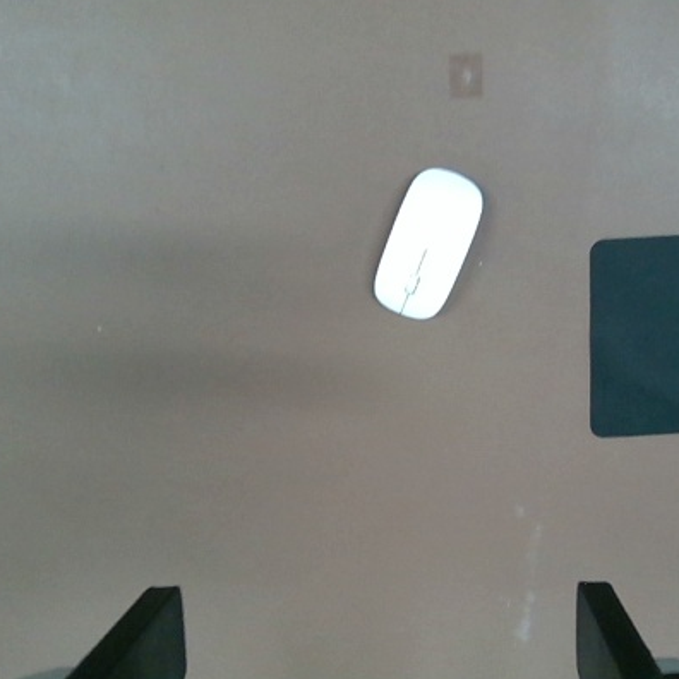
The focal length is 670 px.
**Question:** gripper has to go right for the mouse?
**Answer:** Yes

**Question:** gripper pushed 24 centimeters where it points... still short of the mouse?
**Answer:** Yes

